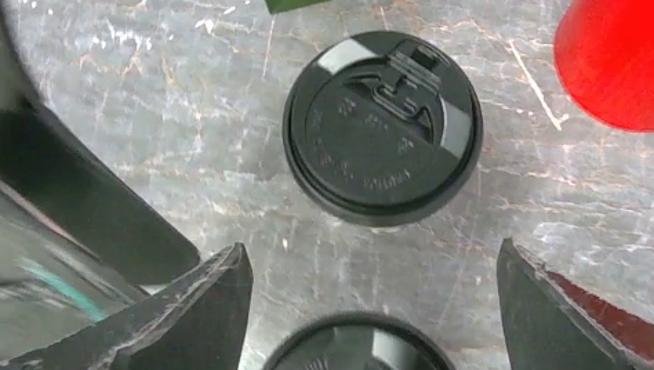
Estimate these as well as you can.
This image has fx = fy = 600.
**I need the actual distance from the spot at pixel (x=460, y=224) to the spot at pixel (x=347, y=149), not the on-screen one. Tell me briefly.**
roughly 133 millimetres

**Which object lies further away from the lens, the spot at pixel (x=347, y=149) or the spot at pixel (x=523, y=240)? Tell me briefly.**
The spot at pixel (x=523, y=240) is the more distant one.

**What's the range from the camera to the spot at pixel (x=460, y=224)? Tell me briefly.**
It's 360 millimetres away.

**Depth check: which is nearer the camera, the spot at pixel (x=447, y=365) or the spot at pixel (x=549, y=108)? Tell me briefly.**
The spot at pixel (x=447, y=365) sits closer.

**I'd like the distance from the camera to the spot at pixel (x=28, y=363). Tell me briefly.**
Looks like 82 millimetres.

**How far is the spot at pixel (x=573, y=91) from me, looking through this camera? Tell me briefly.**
Estimated at 367 millimetres.

